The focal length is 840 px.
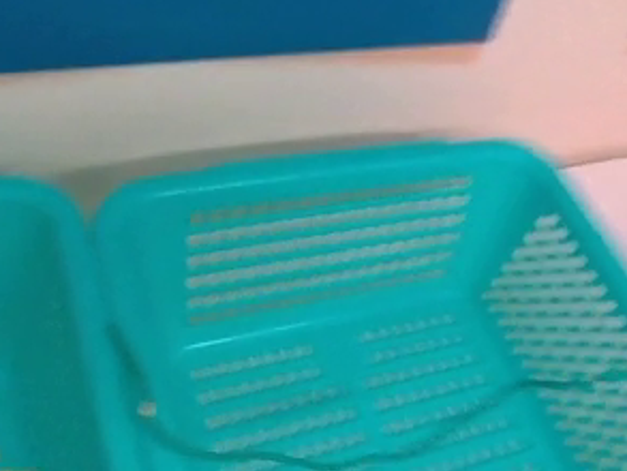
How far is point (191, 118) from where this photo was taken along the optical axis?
483mm

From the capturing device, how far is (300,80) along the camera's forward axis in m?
0.49

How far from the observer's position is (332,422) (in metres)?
0.46

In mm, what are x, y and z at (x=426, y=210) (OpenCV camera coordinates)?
(67, -14, 489)

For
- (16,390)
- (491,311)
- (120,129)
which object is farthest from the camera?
(491,311)

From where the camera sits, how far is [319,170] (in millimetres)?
446

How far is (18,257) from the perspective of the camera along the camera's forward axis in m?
0.41

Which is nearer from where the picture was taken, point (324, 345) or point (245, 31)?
point (245, 31)

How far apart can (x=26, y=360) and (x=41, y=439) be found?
1.59 inches

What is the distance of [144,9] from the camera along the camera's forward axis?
418 millimetres

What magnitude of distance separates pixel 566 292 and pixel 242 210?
0.608ft

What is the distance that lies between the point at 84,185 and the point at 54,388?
5.43 inches

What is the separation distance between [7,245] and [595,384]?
0.30 m

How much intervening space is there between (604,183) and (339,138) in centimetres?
24.1

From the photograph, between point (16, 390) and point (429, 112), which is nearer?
point (16, 390)

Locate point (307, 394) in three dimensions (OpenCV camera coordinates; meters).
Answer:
(-0.002, 0.088, 0.473)

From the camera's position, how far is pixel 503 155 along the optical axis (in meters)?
0.48

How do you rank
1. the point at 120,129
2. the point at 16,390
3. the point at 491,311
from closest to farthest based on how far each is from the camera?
the point at 16,390
the point at 120,129
the point at 491,311

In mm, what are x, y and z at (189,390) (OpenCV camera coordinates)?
(-64, 81, 461)

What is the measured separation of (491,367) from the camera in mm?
502

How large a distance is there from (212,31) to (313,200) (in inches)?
4.00

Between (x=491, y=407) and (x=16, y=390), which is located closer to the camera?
(x=16, y=390)

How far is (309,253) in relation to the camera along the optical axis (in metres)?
0.47
